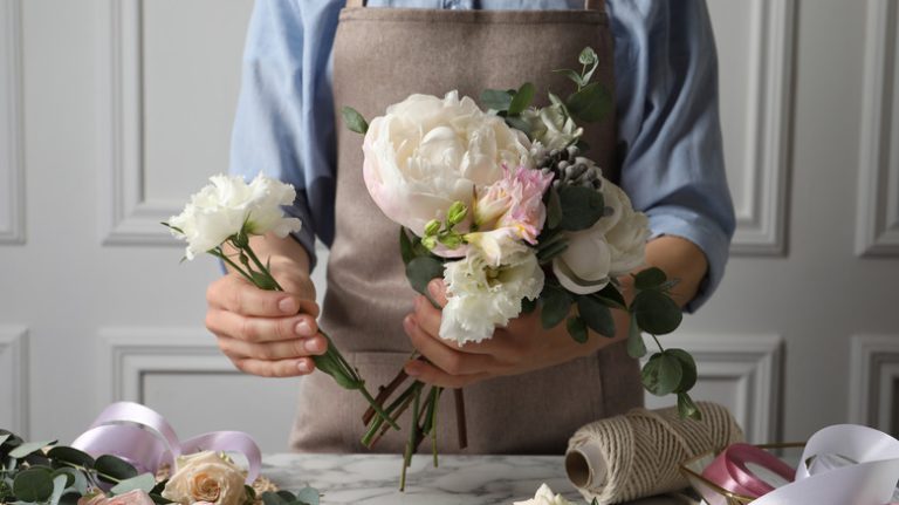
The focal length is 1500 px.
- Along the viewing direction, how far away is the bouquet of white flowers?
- 1175 mm
